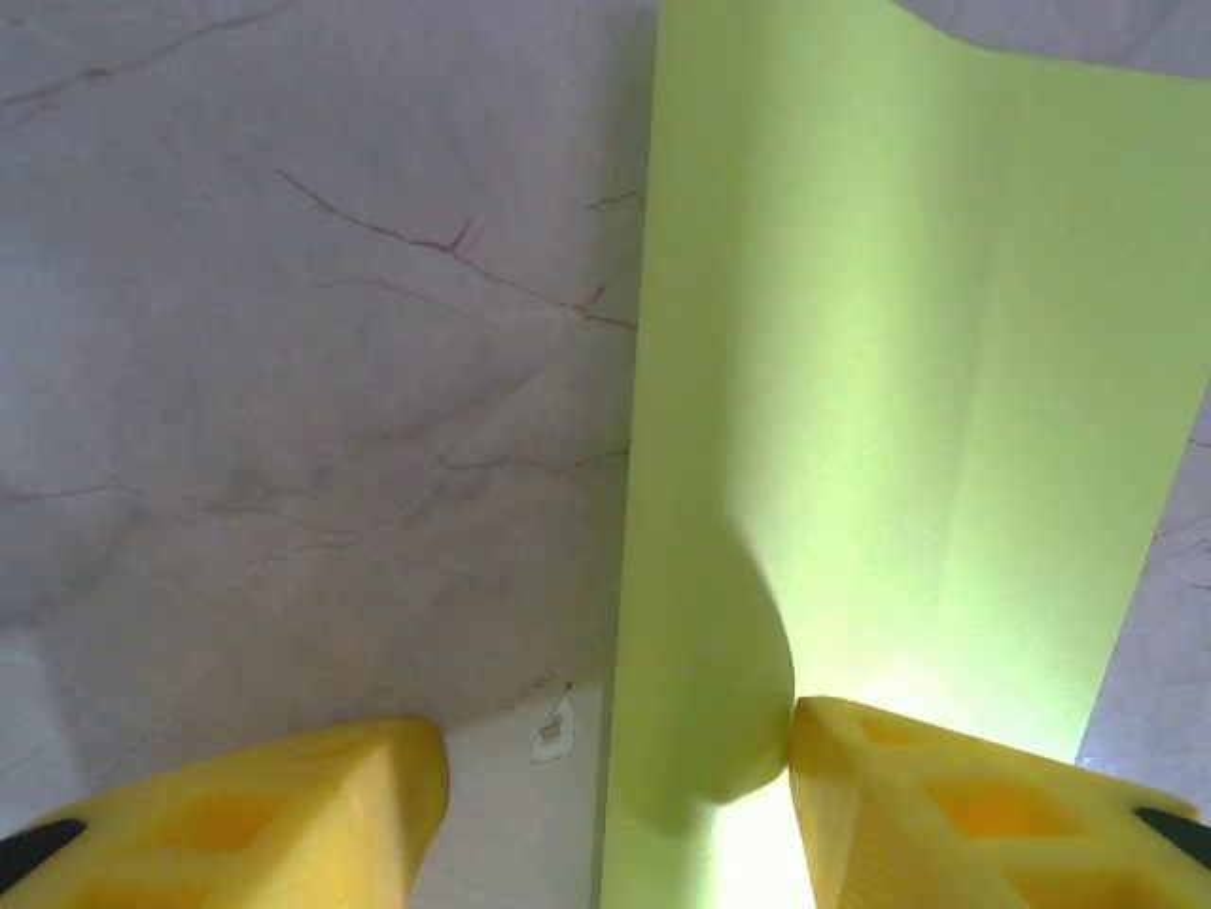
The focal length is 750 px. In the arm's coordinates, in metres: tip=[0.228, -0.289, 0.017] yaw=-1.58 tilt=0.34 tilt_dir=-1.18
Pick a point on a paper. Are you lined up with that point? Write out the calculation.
Paper: at (890, 379)
Going straight down, the gripper lands at: (597, 731)
Error right in the picture ~ 0.035 m
Error up in the picture ~ 0.044 m
Picture right, in the arm's axes = (cos(yaw), sin(yaw)) = (cos(-1.58), sin(-1.58)) = (-0.009, -1.000)
Picture up, in the arm's axes = (-sin(yaw), cos(yaw)) = (1.000, -0.009)
Move = error right * picture right + error up * picture up = 0.035 * (-0.009, -1.000) + 0.044 * (1.000, -0.009) = (0.044, -0.035) m
Target = tip + move = (0.228, -0.289) + (0.044, -0.035) = (0.272, -0.324) m
Distance to move = sqrt(0.044**2 + (-0.035)**2) = 0.056 m
Lined up (within 0.02 m)? 0.056 >= 0.02, so no
